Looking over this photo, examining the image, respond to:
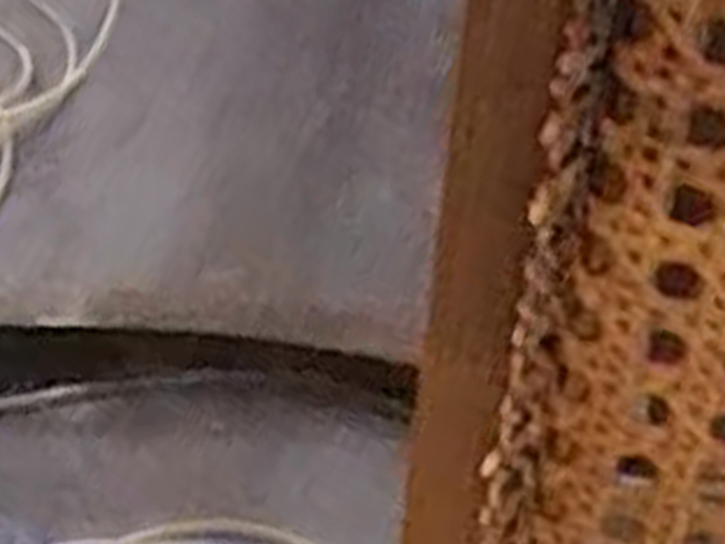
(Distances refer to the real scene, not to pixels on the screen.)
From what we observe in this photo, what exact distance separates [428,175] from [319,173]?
14.4 centimetres

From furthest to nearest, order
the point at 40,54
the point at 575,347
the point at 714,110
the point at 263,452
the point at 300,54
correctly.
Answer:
the point at 300,54, the point at 40,54, the point at 263,452, the point at 575,347, the point at 714,110

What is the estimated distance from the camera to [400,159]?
1707 mm

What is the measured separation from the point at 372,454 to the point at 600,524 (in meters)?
0.932

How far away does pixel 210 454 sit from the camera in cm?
122.3

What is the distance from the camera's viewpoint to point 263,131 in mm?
1806

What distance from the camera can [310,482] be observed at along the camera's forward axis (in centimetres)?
121.2

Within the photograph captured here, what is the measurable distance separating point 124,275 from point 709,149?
1112mm

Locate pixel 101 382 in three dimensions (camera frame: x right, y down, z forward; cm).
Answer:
(-21.1, 8.9, 123.7)

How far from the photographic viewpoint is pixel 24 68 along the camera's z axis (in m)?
1.590

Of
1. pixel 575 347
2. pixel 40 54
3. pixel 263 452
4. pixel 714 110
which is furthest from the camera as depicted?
pixel 40 54

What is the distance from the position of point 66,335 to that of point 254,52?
0.676 metres

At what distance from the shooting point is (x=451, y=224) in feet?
0.867

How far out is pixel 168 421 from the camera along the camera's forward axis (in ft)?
4.024

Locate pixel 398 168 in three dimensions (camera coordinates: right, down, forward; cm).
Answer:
(4.1, -11.7, 170.6)

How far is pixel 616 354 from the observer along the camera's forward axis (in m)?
0.254

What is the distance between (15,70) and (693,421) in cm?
141.2

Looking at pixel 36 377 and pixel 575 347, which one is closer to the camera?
pixel 575 347

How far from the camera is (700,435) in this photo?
257 mm

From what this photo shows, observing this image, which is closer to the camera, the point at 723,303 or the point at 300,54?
the point at 723,303

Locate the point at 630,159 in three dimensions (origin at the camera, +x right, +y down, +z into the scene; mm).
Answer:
(42, -18, 237)

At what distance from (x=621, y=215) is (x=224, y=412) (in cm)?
99.4

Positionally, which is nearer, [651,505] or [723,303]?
[723,303]
